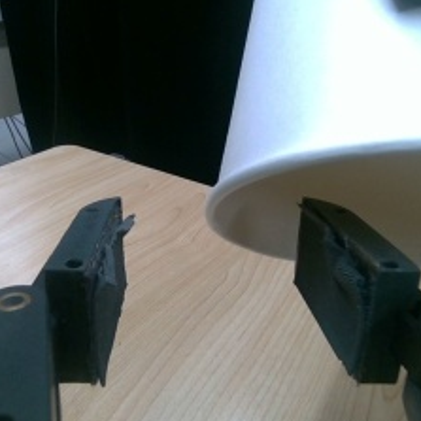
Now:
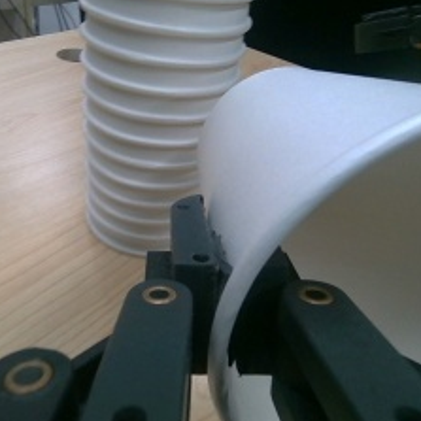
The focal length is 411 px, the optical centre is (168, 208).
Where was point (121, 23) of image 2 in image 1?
out of view
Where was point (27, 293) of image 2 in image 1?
out of view
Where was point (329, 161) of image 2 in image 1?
moved
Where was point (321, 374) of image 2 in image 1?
on the gripper
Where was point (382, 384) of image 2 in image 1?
on the gripper
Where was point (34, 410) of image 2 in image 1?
on the gripper
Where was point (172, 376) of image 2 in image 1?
on the gripper
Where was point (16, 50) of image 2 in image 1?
out of view
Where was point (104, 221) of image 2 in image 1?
out of view
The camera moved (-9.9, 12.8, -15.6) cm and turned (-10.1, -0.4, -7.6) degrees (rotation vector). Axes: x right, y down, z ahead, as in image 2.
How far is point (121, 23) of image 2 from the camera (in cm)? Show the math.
Same point in image 1: out of view, so can't triangulate
Estimated depth ≈ 18.0 cm
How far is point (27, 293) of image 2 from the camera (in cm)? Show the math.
Same point in image 1: out of view, so can't triangulate
Estimated depth ≈ 23.3 cm
